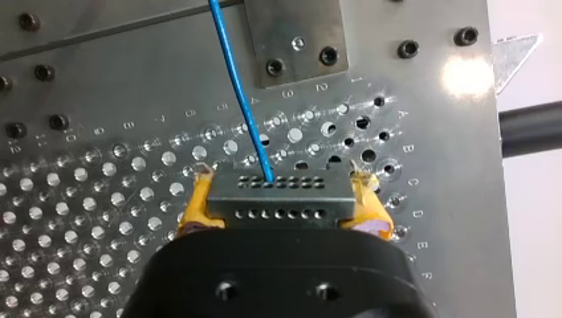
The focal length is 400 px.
camera to the connector at <279, 204> longer than camera to the table at <542, 224>? (yes/no)
no
In this picture, how far from the camera is point <7, 117>? Round it. Write numbers in words.
twenty-six centimetres
How far off is point <512, 191> from whoever took this picture? Round it. Write numbers in words.
twenty-seven centimetres
what is distance of point <146, 44> to the camera
Round it. Write numbers in words.
twenty-four centimetres
Answer this for the image: point <16, 145> closer to the camera than point <186, 292>? (yes/no)
no
